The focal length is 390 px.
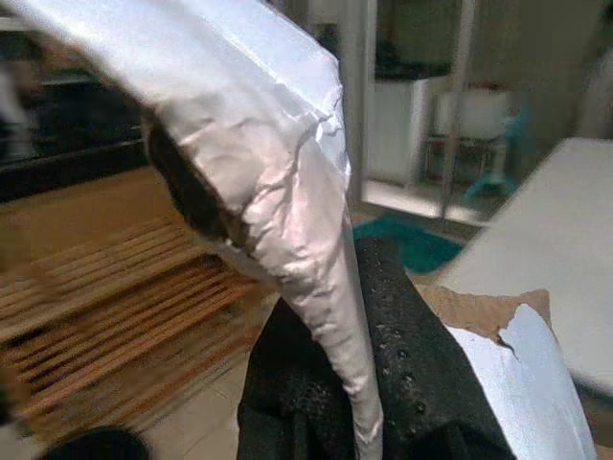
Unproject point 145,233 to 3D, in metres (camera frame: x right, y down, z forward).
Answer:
(-0.436, 0.013, 1.040)

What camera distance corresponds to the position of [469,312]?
14.4 centimetres

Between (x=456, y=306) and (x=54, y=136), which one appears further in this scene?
(x=54, y=136)

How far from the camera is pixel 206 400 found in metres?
1.015

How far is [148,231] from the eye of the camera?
105.2 centimetres

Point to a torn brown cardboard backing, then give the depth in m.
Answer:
[479, 308], 0.148 m

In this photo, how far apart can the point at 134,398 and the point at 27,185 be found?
1.781 feet

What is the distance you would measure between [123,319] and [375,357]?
987 mm

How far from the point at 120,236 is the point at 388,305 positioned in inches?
42.50

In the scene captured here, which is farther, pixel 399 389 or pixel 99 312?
pixel 99 312

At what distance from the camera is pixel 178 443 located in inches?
36.04

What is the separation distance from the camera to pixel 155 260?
0.924m

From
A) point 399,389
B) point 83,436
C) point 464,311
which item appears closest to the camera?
point 399,389

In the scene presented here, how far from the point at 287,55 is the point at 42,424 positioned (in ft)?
3.259

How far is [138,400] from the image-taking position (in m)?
0.939

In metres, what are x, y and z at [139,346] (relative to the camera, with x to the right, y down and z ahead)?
(-0.375, 0.260, 0.861)

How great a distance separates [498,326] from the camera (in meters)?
0.136

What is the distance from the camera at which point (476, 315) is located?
0.142 meters
